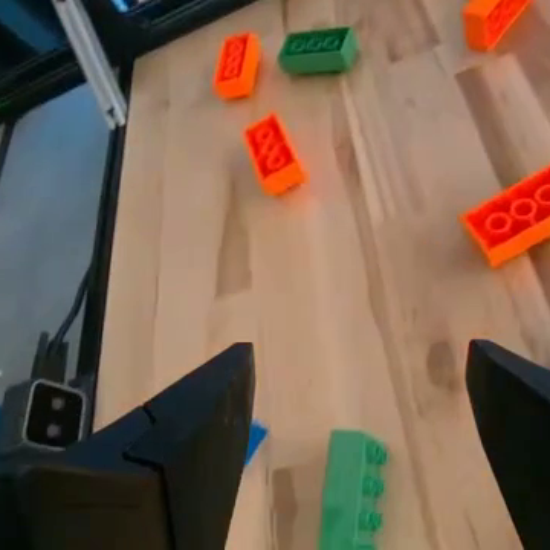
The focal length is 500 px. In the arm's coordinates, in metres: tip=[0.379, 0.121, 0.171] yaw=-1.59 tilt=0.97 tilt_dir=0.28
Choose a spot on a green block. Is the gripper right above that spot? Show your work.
Green block: pixel (350, 488)
Going straight down, the gripper lands at: (476, 483)
Offset right in the picture ≈ -0.058 m
Offset up in the picture ≈ -0.003 m
Picture right, in the arm's axes = (cos(yaw), sin(yaw)) = (cos(-1.59), sin(-1.59)) = (-0.019, -1.000)
Picture up, in the arm's axes = (-sin(yaw), cos(yaw)) = (1.000, -0.019)
Move = offset right × picture right + offset up × picture up = -0.058 × (-0.019, -1.000) + (-0.003) × (1.000, -0.019) = (-0.002, 0.058) m
New position = tip + move = (0.379, 0.121) + (-0.002, 0.058) = (0.377, 0.179) m
Length of the move = √((-0.002)² + 0.058²) = 0.058 m
Lined up (within 0.02 m)? 0.058 ≥ 0.02, so no
